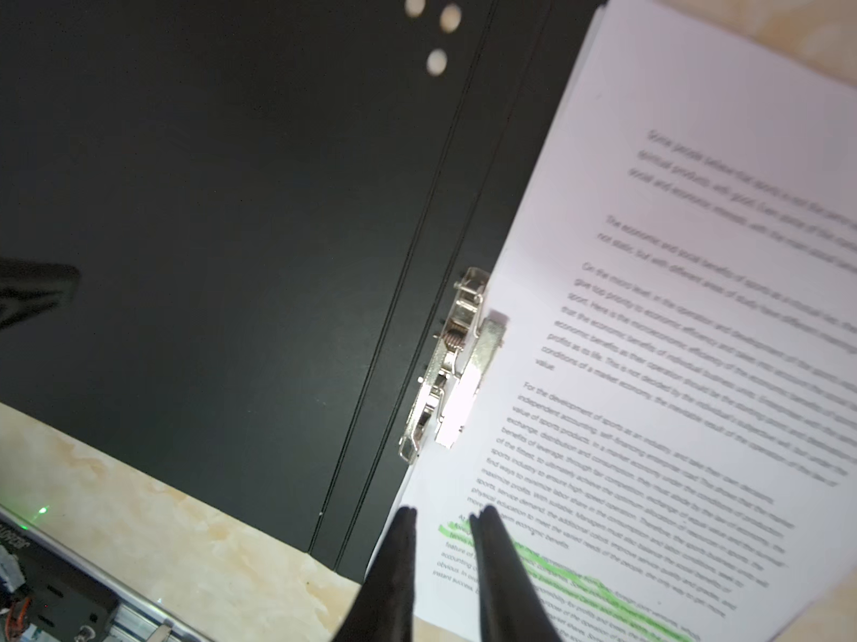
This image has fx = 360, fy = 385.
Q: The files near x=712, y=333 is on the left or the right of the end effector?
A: Right, I think.
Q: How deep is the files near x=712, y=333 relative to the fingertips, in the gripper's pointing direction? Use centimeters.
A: About 7.3 cm along the axis.
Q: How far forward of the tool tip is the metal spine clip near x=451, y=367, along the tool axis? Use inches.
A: Close to 3.4 in.
